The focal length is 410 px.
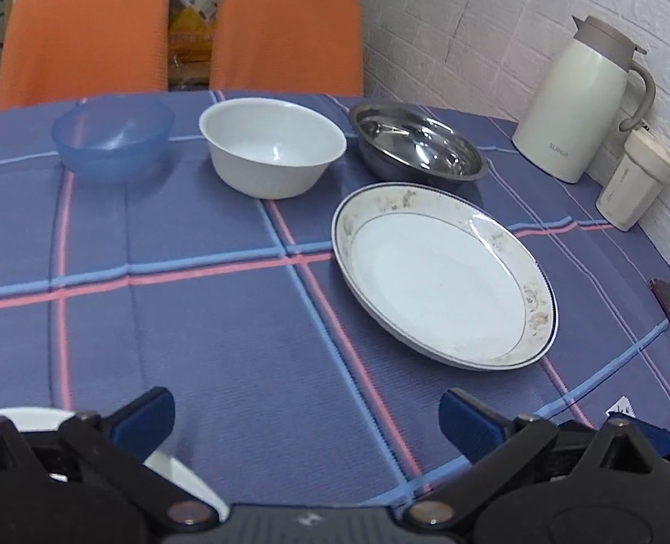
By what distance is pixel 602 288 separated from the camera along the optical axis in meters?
0.37

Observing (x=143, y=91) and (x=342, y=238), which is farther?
(x=143, y=91)

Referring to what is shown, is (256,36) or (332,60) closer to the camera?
(256,36)

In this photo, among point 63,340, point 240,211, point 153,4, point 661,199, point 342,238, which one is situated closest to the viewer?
point 63,340

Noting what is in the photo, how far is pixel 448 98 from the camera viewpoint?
0.88 meters

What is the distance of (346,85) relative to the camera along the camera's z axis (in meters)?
0.94

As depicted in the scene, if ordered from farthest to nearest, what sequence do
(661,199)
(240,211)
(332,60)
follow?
1. (332,60)
2. (661,199)
3. (240,211)

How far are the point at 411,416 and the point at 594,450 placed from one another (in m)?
0.15

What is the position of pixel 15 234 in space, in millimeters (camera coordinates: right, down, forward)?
(-217, -28, 220)

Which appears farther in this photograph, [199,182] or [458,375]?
[199,182]

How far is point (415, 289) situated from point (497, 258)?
90mm

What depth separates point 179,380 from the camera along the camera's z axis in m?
0.19

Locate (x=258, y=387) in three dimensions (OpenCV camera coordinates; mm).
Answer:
(-39, 59, 203)

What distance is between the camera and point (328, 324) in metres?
0.25

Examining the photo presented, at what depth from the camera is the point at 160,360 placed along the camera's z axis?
0.20m

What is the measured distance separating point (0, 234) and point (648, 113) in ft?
2.64

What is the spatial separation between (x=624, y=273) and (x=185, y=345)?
48.6cm

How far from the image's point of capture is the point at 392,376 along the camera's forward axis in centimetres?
23.1

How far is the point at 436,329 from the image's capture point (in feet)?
0.87

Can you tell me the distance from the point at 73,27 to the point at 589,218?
944 mm

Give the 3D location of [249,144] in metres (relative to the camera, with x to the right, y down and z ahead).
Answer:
(-0.073, -0.111, 0.342)

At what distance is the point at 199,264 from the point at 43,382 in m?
0.12

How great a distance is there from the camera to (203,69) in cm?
101.5
